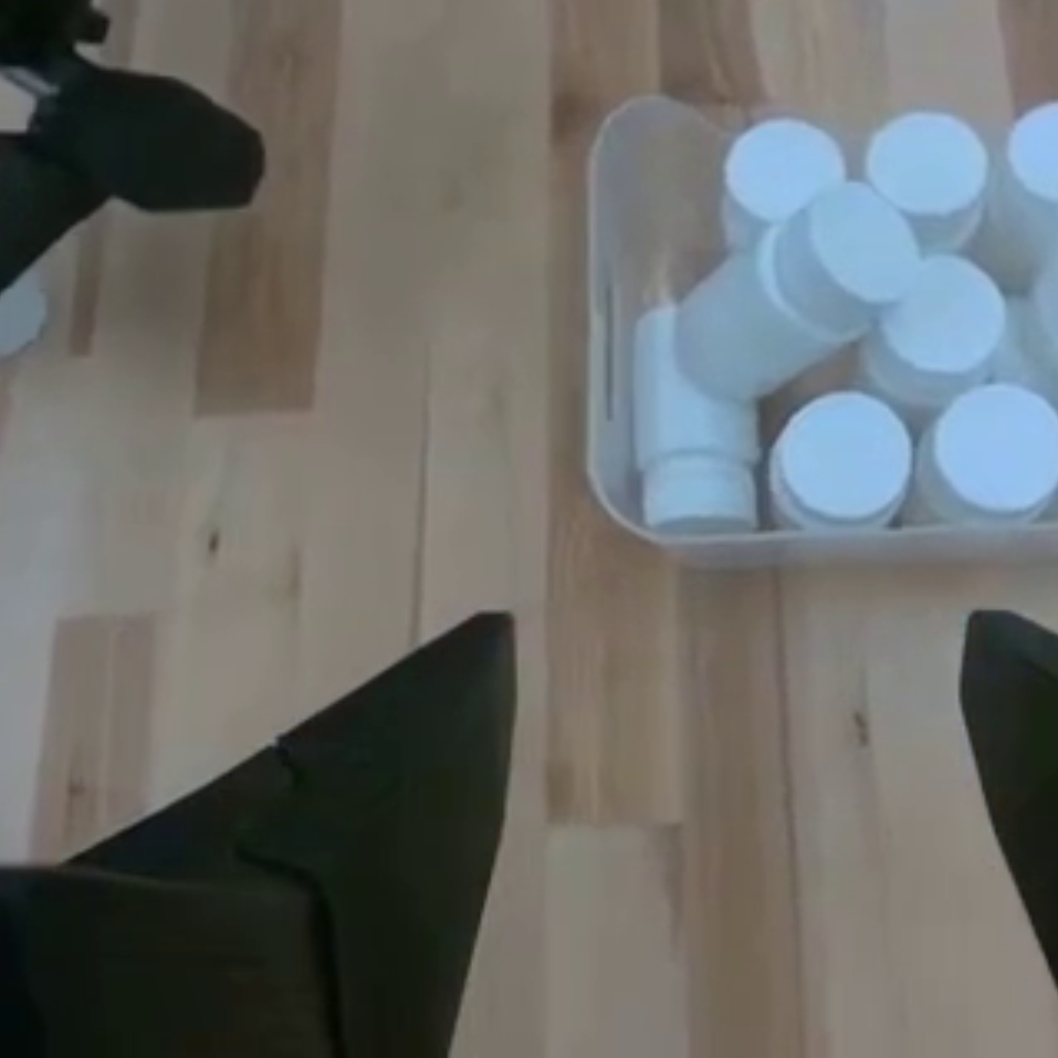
Q1. How wide is the bottle at (840, 459) where the fingers would close on it in cm? Just the number.
A1. 3.7

Q2. what is distance of the bottle at (840, 459) to the camera
In cm, please. Just the number.
A2. 29.3

